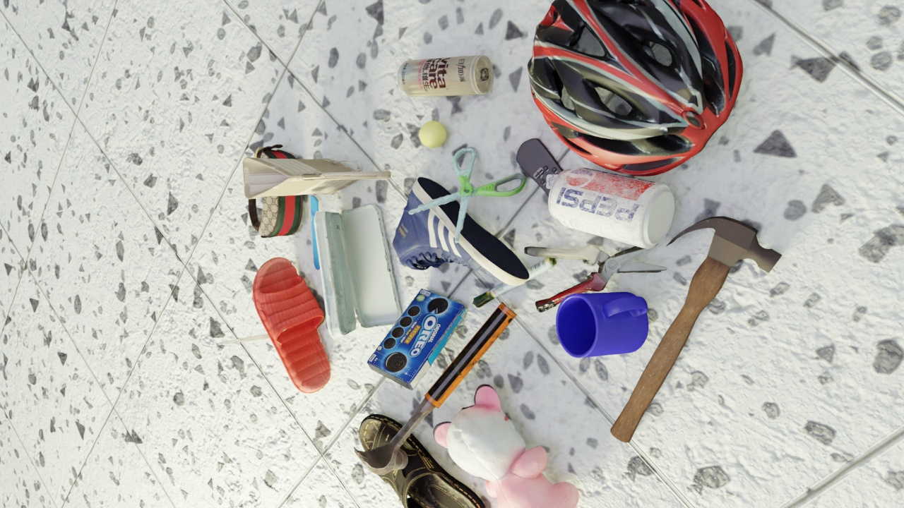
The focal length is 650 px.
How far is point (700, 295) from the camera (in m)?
0.79
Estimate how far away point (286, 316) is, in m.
1.10
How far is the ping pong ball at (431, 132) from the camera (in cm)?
96.2
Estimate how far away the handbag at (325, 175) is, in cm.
99.6
